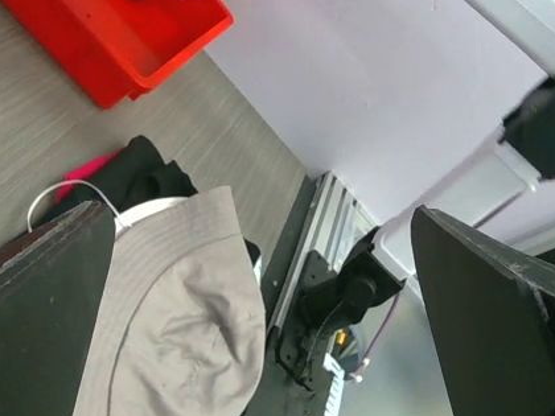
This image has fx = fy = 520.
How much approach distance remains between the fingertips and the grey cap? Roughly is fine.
6 cm.

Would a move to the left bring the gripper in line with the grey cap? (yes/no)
Yes.

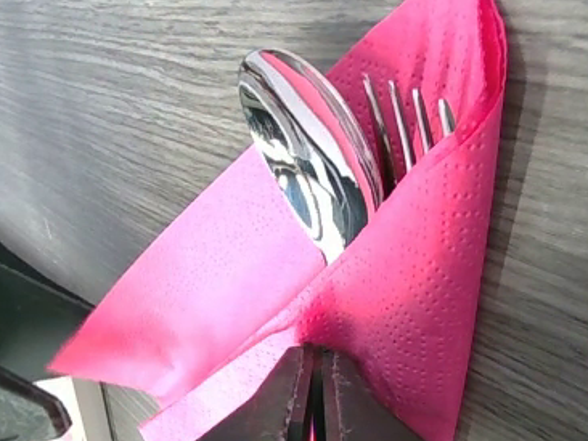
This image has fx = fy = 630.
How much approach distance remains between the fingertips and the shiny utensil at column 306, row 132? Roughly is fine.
1 cm.

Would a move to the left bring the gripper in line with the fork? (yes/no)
No.

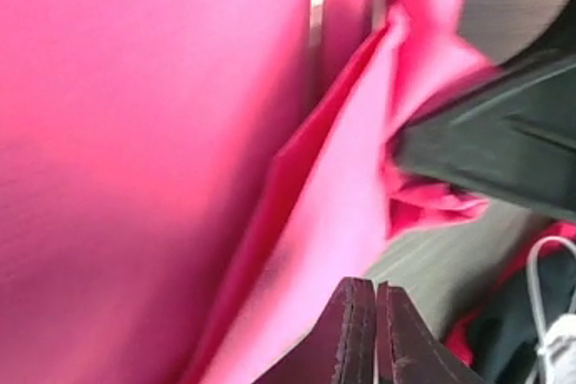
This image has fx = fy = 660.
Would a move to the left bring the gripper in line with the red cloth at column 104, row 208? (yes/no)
Yes.

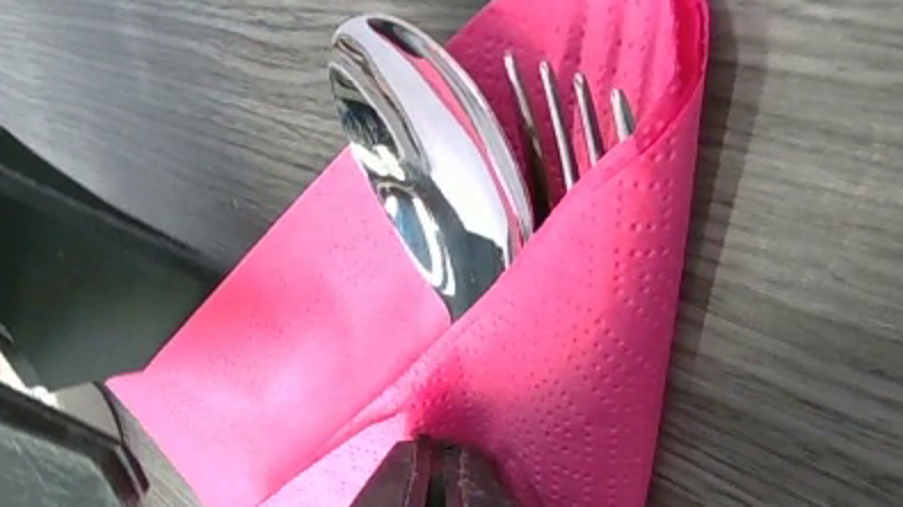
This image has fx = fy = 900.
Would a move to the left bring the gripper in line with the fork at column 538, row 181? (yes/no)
No.

